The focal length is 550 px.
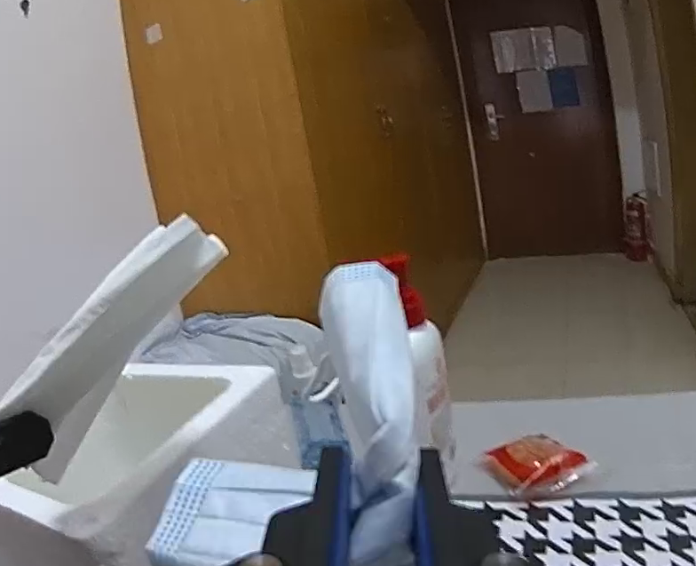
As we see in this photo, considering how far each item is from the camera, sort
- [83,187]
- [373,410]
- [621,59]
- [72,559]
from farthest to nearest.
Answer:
[621,59] > [83,187] > [72,559] > [373,410]

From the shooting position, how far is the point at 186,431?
0.901 ft

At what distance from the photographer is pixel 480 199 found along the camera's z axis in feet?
12.57

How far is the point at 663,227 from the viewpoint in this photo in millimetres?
2719

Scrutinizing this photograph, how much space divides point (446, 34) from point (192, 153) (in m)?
2.51

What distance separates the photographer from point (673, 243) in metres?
2.49

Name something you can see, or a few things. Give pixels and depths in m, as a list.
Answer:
- red packet (538,463): 0.399 m

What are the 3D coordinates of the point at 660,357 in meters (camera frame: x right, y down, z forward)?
(1.314, 0.298, 2.013)

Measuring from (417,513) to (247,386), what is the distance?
235mm

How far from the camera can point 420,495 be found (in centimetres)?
10.0

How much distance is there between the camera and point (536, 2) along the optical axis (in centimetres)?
325.0

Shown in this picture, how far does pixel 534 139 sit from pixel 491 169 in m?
0.39

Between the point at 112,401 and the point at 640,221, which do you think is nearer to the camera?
the point at 112,401

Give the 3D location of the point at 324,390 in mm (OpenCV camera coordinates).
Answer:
(-21, 94, 471)

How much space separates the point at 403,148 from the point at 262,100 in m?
0.95

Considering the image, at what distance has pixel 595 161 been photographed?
343.6cm

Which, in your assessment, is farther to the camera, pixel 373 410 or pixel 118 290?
pixel 118 290

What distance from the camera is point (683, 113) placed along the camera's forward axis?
86.29 inches
